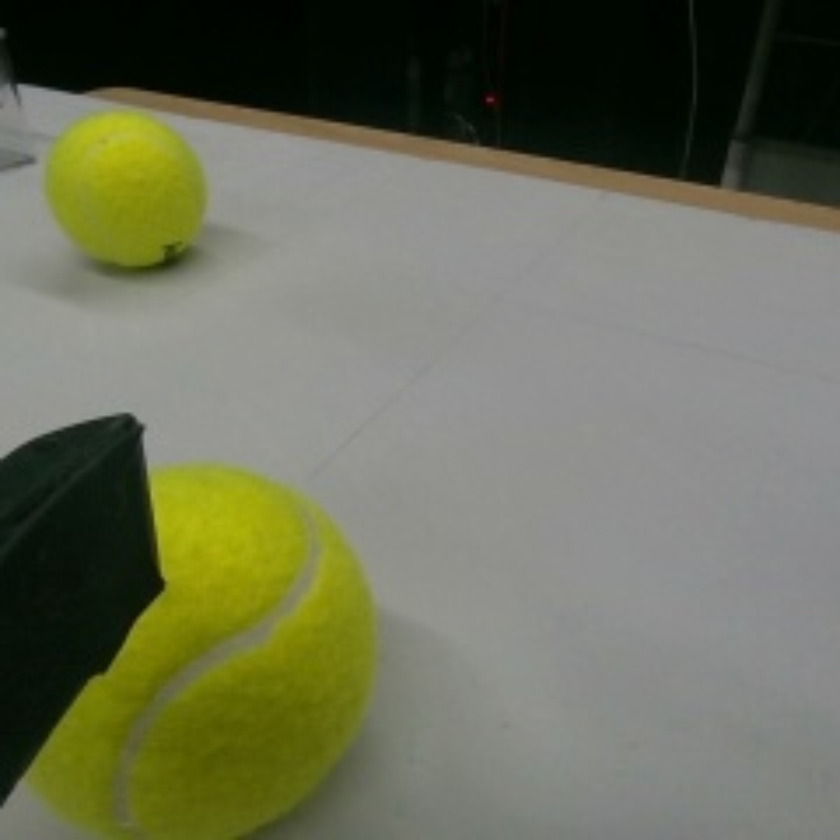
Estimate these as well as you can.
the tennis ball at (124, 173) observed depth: 30 cm.
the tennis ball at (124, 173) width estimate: 6 cm.
